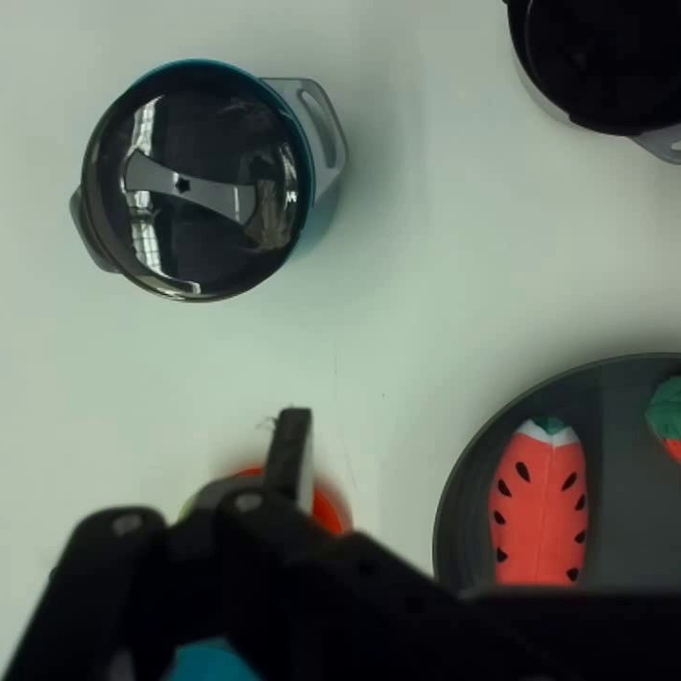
What's the camera depth reading for the lid at (197, 181) (cm)? 32.5
From this photo, how wide is the lid at (197, 181) (cm)? 11.0
How far off is the grey loop handle at (659, 140) from the lid at (197, 181) (cm)? 20.7
How far off is the grey loop handle at (659, 140) from whoever took this picture (cm)? 29.9
